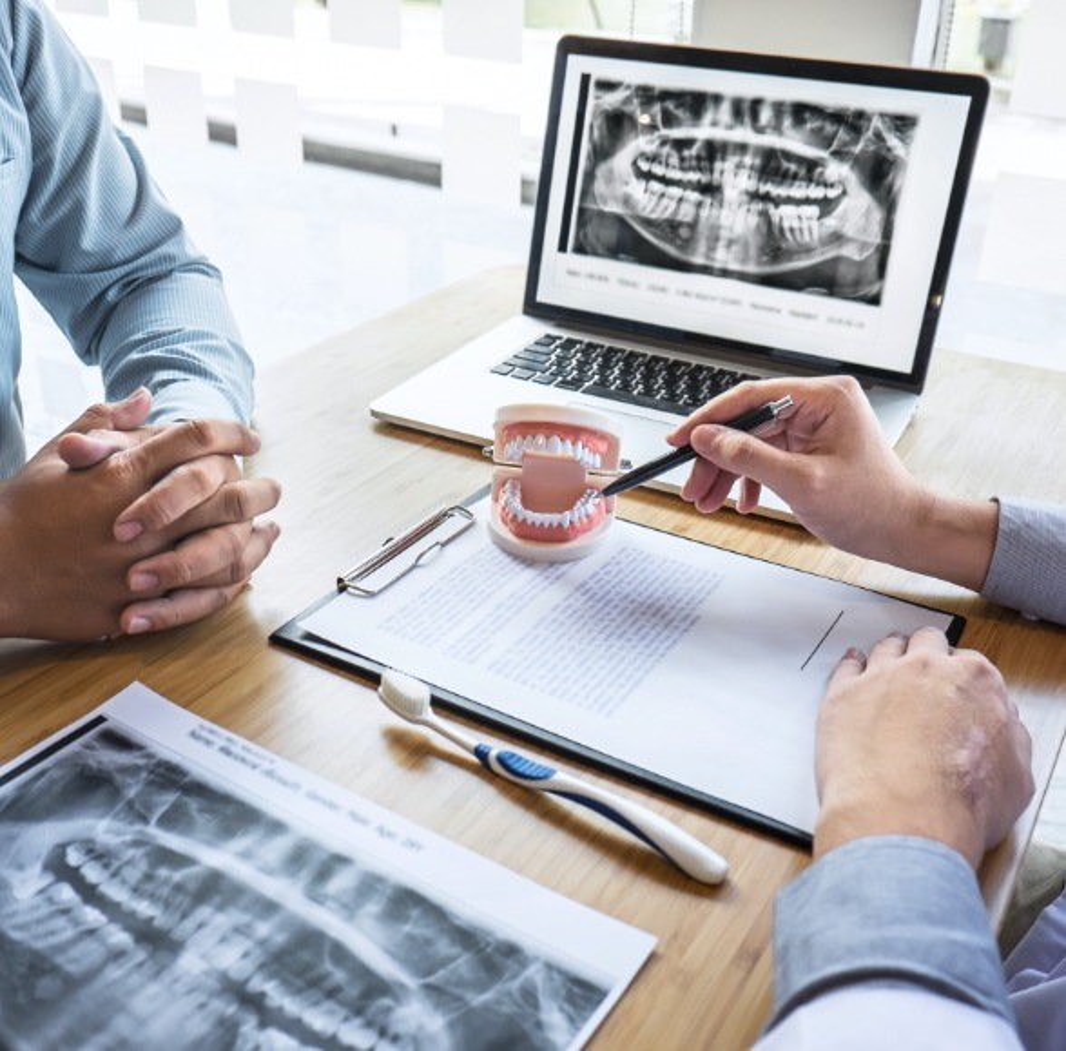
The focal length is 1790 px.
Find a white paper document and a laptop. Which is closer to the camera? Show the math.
White paper document: at (637, 653), depth: about 90.1 cm
Laptop: at (718, 238), depth: about 120.6 cm
Compare the depths: 90.1 < 120.6
Answer: white paper document
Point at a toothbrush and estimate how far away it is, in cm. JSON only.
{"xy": [555, 781], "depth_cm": 80.6}
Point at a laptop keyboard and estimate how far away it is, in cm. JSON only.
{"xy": [619, 374], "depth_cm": 118.8}
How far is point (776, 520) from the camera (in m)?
1.039
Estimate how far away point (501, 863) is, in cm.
78.4
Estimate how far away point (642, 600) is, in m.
0.947
